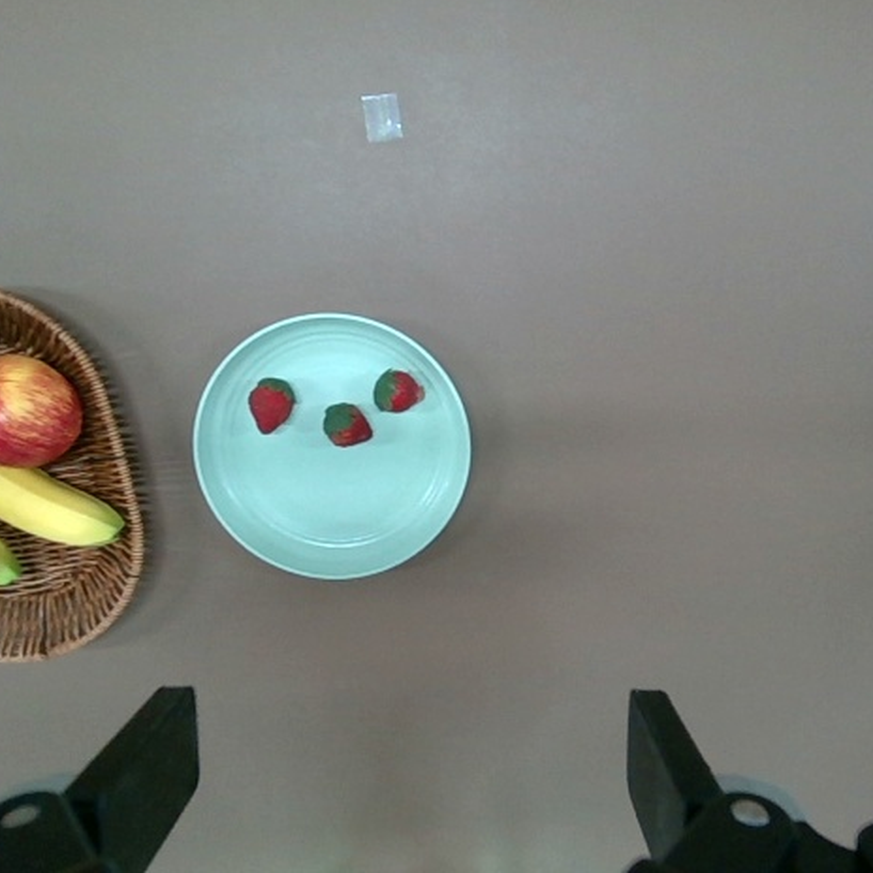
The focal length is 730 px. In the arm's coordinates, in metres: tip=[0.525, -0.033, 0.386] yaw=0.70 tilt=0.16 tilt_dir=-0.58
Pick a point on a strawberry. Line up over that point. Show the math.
Strawberry: at (273, 397)
Where the gripper would land: (421, 391)
Error right in the image ≈ -0.103 m
Error up in the image ≈ 0.000 m
Image right, in the arm's axes = (cos(yaw), sin(yaw)) = (cos(0.70), sin(0.70)) = (0.765, 0.644)
Image up, in the arm's axes = (-sin(yaw), cos(yaw)) = (-0.644, 0.765)
Move = error right × image right + error up × image up = -0.103 × (0.765, 0.644) + 0.000 × (-0.644, 0.765) = (-0.079, -0.066) m
Goal = tip + move = (0.525, -0.033) + (-0.079, -0.066) = (0.446, -0.099) m
Length of the move = √((-0.079)² + (-0.066)²) = 0.103 m
Lined up before the move (within 0.02 m)? 0.103 ≥ 0.02, so no
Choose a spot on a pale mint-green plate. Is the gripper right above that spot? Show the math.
Pale mint-green plate: at (324, 510)
Where the gripper would land: (421, 391)
Error right in the image ≈ -0.077 m
Error up in the image ≈ -0.093 m
Image right, in the arm's axes = (cos(yaw), sin(yaw)) = (cos(0.70), sin(0.70)) = (0.765, 0.644)
Image up, in the arm's axes = (-sin(yaw), cos(yaw)) = (-0.644, 0.765)
Move = error right × image right + error up × image up = -0.077 × (0.765, 0.644) + (-0.093) × (-0.644, 0.765) = (0.001, -0.121) m
Goal = tip + move = (0.525, -0.033) + (0.001, -0.121) = (0.526, -0.154) m
Length of the move = √(0.001² + (-0.121)²) = 0.121 m
Lined up (within 0.02 m)? 0.121 ≥ 0.02, so no
